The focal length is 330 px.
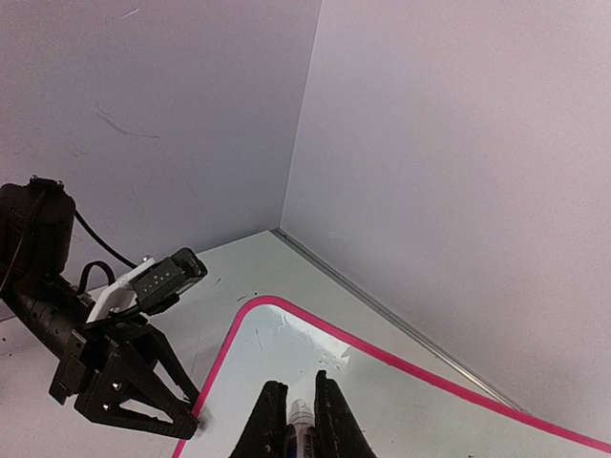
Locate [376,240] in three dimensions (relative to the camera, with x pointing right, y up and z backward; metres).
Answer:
(0.154, -0.022, -0.636)

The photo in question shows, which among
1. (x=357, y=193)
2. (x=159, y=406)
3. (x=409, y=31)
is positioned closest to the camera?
(x=159, y=406)

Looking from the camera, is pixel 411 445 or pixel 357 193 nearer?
pixel 411 445

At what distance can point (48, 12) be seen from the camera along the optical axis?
0.280m

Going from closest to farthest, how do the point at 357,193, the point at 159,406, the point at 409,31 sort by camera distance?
the point at 159,406 → the point at 409,31 → the point at 357,193

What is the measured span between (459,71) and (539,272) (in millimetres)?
332

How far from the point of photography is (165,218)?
1.942ft

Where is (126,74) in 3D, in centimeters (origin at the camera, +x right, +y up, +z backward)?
(-26.0, 23.4, -41.3)

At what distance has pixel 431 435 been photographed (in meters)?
0.166

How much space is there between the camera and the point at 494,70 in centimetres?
38.3

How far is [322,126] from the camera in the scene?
0.665 metres

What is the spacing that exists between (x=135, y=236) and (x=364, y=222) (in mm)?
444

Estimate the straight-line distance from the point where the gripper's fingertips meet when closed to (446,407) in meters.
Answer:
0.129

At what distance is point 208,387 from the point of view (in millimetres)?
215

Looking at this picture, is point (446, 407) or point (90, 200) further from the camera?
point (90, 200)

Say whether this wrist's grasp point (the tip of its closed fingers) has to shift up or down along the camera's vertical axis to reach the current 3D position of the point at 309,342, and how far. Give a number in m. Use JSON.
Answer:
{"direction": "down", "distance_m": 0.020}

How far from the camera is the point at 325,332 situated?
198 mm

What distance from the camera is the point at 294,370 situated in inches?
7.85

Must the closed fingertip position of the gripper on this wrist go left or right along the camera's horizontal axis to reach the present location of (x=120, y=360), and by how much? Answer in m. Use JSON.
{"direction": "left", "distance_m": 0.119}

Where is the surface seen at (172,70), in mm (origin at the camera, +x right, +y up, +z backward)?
(-203, 258, -461)

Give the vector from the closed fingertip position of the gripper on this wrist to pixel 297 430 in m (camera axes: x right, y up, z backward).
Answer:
(-0.003, -0.001, 0.020)

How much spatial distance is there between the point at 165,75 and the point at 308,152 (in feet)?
1.163

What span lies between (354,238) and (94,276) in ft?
1.700

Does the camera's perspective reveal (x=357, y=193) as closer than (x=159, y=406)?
No

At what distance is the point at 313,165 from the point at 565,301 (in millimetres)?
561

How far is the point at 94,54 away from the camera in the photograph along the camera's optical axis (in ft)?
1.189

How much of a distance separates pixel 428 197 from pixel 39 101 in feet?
2.054
